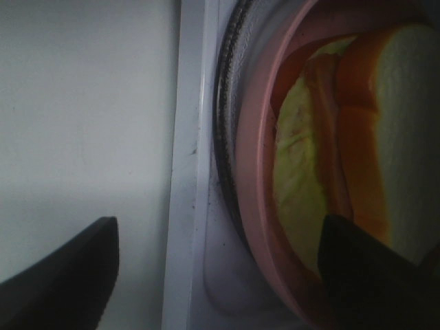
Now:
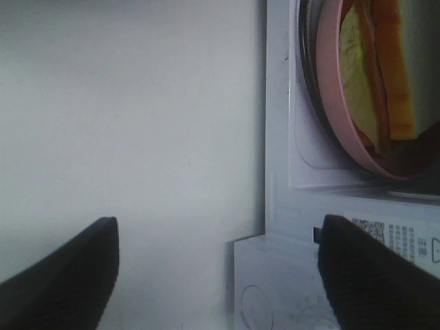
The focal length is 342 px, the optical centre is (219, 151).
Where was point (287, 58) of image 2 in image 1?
[195, 151]
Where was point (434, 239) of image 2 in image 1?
out of view
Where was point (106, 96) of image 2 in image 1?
out of view
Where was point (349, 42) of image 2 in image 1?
[293, 133]
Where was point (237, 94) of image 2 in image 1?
[130, 190]
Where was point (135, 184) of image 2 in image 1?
out of view
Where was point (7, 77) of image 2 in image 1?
out of view
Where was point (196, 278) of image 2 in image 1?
out of view
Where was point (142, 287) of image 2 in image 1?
out of view
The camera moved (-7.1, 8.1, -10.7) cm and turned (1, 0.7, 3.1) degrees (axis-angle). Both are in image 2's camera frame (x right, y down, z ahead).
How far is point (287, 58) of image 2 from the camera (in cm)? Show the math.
Same point in image 1: (195, 151)
Lens distortion: small
With the camera's turn undone = (195, 151) rotated by (-1, -0.7, -3.1) degrees = (191, 158)
Shift in y = 158 - 58 = 100 px
Pixels from centre = 158 - 151 = 7 px
Depth = (focal length × move down - pixels from centre × move ahead) / shift = (342 × 8.1 - 7 × (-10.7)) / 100 = (2770.2 - (-74.9)) / 100 = 2845.1 / 100 = 28.5 cm
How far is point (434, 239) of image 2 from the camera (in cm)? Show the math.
Same point in image 1: out of view, so can't triangulate
Depth by eye ≈ 18.1 cm
